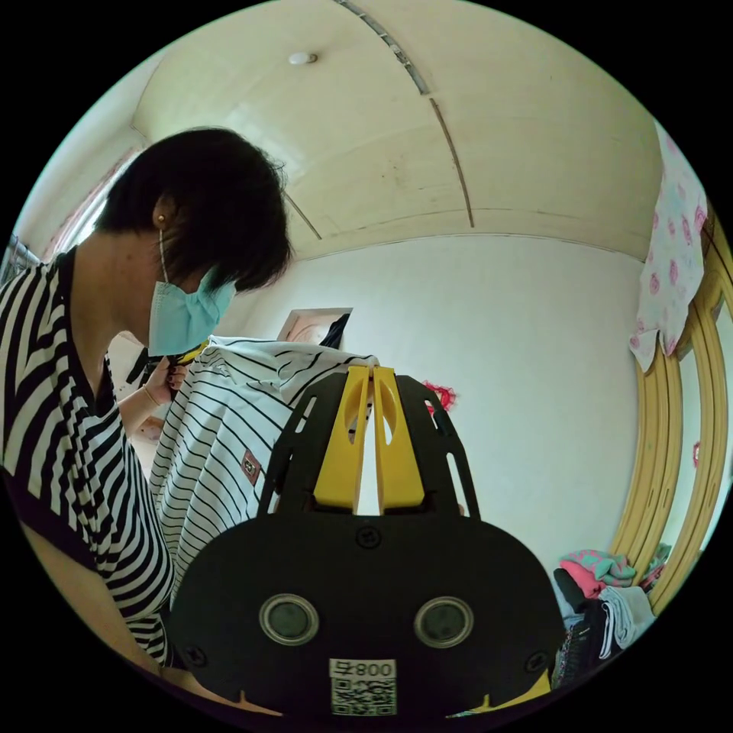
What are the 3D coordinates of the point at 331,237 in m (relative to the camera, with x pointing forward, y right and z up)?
(4.259, -0.874, 3.089)

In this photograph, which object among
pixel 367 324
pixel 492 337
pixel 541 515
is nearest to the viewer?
pixel 541 515

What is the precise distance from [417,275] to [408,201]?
1305 millimetres

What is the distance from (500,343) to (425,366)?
0.968 meters

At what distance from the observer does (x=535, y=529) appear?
55.49 inches

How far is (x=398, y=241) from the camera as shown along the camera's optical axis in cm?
374.7

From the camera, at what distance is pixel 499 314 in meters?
2.337

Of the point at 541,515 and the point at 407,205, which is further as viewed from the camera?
the point at 407,205

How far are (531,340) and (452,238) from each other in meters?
2.260

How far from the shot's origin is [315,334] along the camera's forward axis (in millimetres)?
4134

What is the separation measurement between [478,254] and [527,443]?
2714mm

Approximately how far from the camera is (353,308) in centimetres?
371.1

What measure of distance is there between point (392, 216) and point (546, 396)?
3689 millimetres

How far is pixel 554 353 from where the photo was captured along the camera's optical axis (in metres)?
1.852

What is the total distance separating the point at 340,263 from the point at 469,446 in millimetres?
4362

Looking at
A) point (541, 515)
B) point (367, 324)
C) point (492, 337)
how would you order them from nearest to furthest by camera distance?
point (541, 515)
point (492, 337)
point (367, 324)

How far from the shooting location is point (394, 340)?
3036 mm

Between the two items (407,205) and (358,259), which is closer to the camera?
(407,205)

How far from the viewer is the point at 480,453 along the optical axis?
6.581ft

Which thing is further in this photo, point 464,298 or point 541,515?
point 464,298

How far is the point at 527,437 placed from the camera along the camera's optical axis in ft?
5.883

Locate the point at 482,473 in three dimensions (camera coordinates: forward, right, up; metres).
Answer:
(1.922, 1.174, -1.034)

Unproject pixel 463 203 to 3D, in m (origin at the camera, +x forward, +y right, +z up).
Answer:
(2.481, 1.416, 2.603)
